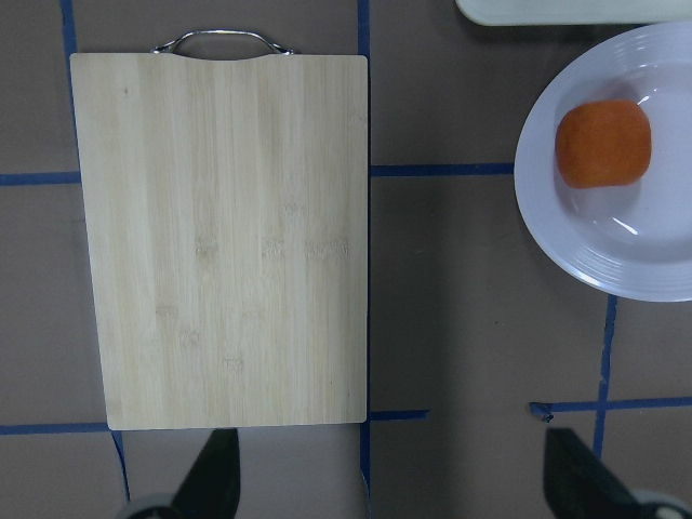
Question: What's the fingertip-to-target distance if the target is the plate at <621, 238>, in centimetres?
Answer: approx. 40.1 centimetres

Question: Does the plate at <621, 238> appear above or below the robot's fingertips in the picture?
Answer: above

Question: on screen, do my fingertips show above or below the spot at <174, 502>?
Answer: above

